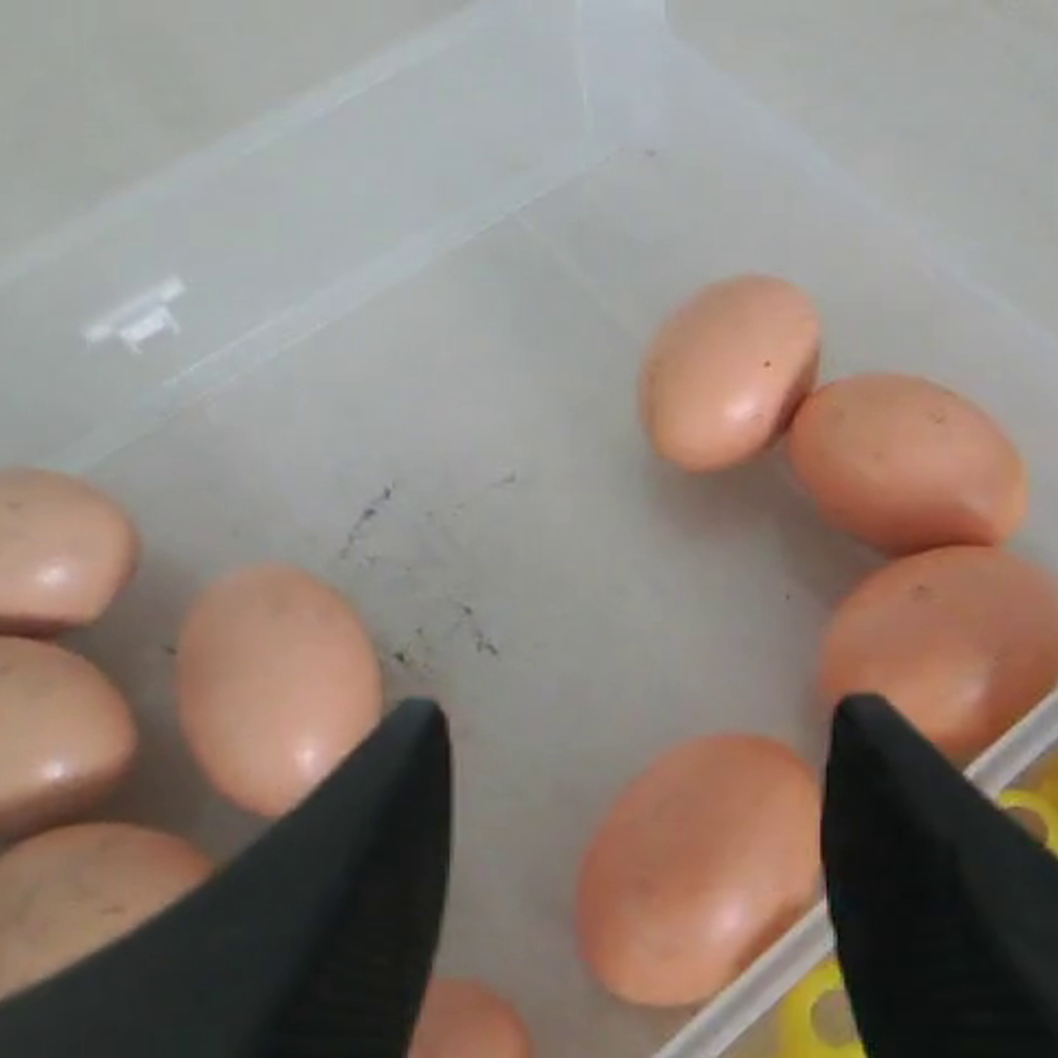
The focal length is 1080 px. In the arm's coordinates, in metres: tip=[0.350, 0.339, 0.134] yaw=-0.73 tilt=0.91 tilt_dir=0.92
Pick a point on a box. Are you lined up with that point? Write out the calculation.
Box: at (342, 347)
Where the gripper would land if lowered straight down: (675, 925)
Gap right in the image ~ -0.101 m
Gap up in the image ~ 0.170 m
Image right, in the arm's axes = (cos(yaw), sin(yaw)) = (cos(-0.73), sin(-0.73)) = (0.745, -0.667)
Image up, in the arm's axes = (-sin(yaw), cos(yaw)) = (0.667, 0.745)
Move = gap right * image right + gap up * image up = -0.101 * (0.745, -0.667) + 0.170 * (0.667, 0.745) = (0.038, 0.194) m
New position = tip + move = (0.350, 0.339) + (0.038, 0.194) = (0.388, 0.533) m
Length of the move = sqrt(0.038**2 + 0.194**2) = 0.198 m
Lined up (within 0.02 m)? 0.198 >= 0.02, so no
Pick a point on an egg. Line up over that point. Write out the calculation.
Egg: at (699, 869)
Where the gripper would land if lowered straight down: (675, 925)
Gap right in the image ~ 0.005 m
Gap up in the image ~ 0.010 m
Image right, in the arm's axes = (cos(yaw), sin(yaw)) = (cos(-0.73), sin(-0.73)) = (0.745, -0.667)
Image up, in the arm's axes = (-sin(yaw), cos(yaw)) = (0.667, 0.745)
Move = gap right * image right + gap up * image up = 0.005 * (0.745, -0.667) + 0.010 * (0.667, 0.745) = (0.010, 0.004) m
New position = tip + move = (0.350, 0.339) + (0.010, 0.004) = (0.360, 0.343) m
Length of the move = sqrt(0.010**2 + 0.004**2) = 0.011 m
Lined up already (within 0.02 m)? 0.011 < 0.02, so yes
